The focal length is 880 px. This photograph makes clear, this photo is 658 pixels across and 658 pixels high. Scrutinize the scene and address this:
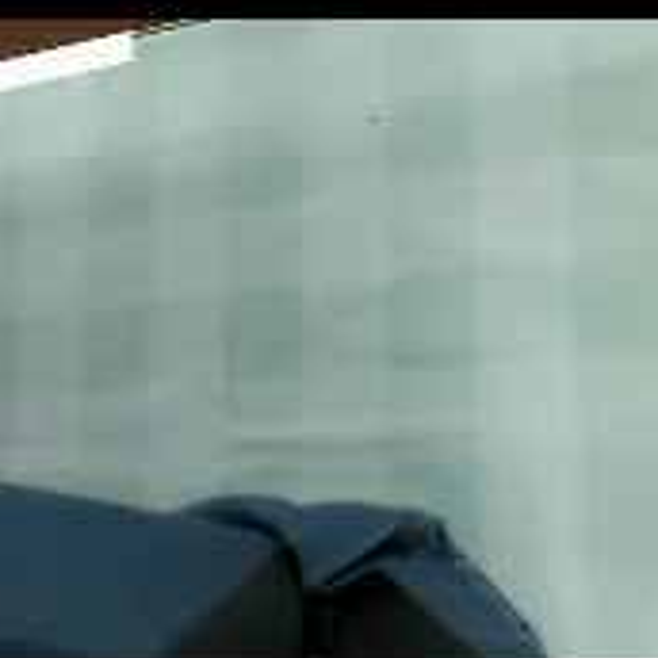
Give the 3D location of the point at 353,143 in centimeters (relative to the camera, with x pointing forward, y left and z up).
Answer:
(40.7, -1.1, 8.4)

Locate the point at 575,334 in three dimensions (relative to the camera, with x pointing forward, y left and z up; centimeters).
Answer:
(36.3, -10.1, -0.3)

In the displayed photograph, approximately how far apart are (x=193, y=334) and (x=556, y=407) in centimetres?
17.4

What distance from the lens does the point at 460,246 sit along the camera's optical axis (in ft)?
1.26

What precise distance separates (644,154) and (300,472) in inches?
7.72

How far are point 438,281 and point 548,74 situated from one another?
0.321 ft

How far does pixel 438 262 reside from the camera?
1.266 feet

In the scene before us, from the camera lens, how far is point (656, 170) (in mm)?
361

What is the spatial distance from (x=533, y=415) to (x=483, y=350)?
0.04 metres

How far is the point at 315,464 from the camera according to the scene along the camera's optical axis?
0.39 meters

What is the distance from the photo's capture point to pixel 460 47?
397 millimetres

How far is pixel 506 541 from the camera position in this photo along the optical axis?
356mm

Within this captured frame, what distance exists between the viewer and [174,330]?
428 mm

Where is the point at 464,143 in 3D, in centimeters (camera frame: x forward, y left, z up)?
(38.9, -5.9, 8.0)

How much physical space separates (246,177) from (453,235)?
0.348 ft

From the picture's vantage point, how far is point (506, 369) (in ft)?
1.22

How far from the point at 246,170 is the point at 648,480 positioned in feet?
0.75

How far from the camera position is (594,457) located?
35.1 cm
